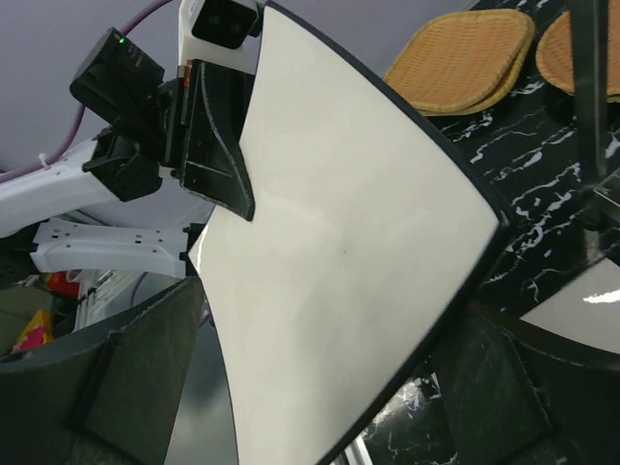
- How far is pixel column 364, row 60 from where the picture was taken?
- Approximately 30.7 in.
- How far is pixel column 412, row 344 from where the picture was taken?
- Approximately 4.6 in.
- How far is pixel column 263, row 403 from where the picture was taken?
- Approximately 8.1 in.
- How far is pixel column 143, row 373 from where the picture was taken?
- Approximately 3.9 in.
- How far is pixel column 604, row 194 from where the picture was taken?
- Approximately 13.6 in.
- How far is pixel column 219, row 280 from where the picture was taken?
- Approximately 11.1 in.
